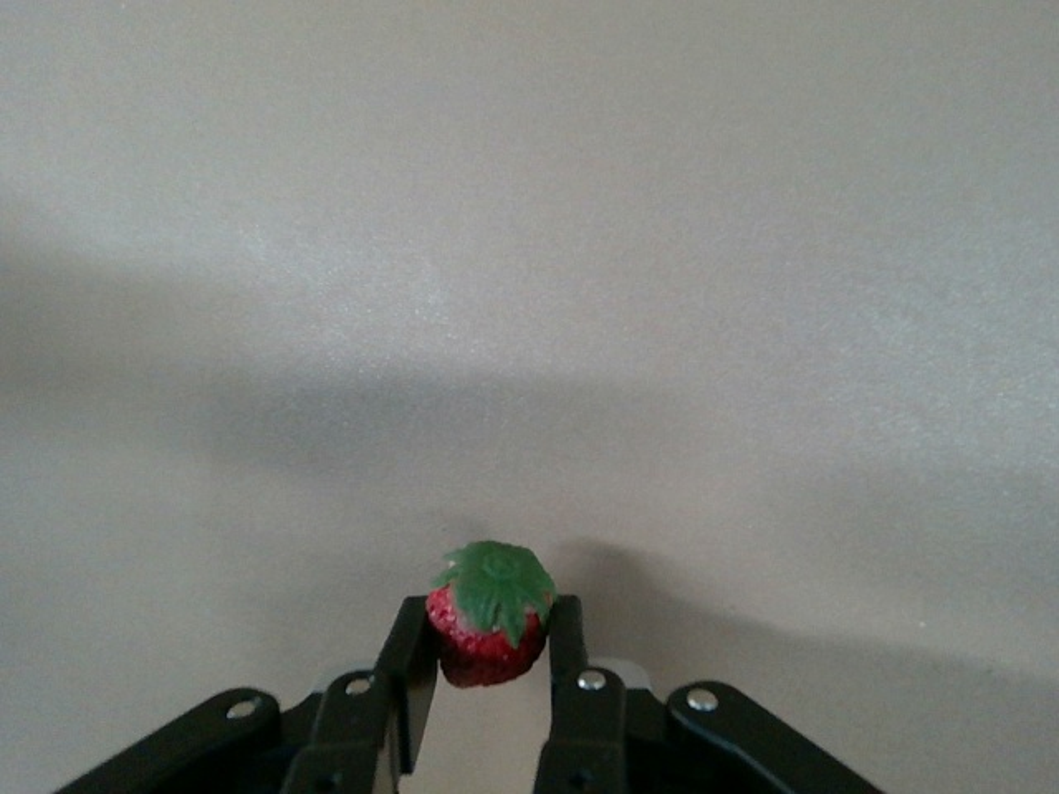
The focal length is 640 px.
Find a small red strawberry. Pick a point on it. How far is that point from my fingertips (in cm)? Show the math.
Where the fingertips would meet: pixel (491, 632), depth ~ 16.4 cm
Small red strawberry: pixel (490, 602), depth ~ 14.0 cm
Forward = object depth - fingertip depth = 14.0 - 16.4 = -2.4 cm
Right of the fingertips ~ 0.1 cm
Down from the fingertips ~ -1.5 cm
Distance = sqrt(forward**2 + right**2 + down**2) = sqrt((-2.4)**2 + 0.1**2 + (-1.5)**2) = 2.8 cm
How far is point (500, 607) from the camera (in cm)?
13.9
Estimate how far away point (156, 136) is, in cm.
22.9
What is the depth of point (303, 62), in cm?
21.3
